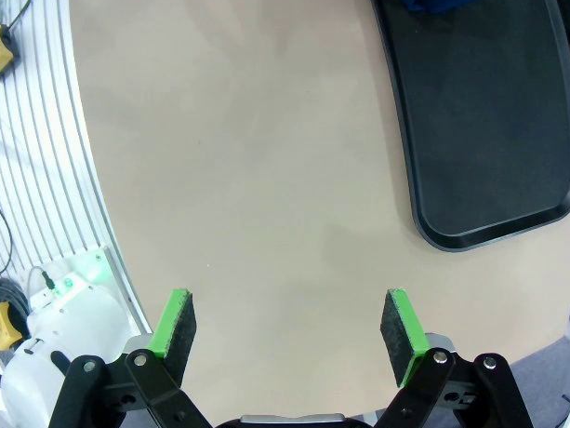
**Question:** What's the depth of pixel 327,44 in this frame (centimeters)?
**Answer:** 29

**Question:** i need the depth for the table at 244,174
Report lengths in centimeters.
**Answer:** 33

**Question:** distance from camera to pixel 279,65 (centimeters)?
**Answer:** 30

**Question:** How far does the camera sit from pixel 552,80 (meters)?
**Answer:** 0.29

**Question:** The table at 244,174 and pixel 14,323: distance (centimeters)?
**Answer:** 60

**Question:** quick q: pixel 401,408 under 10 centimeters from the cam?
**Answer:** yes

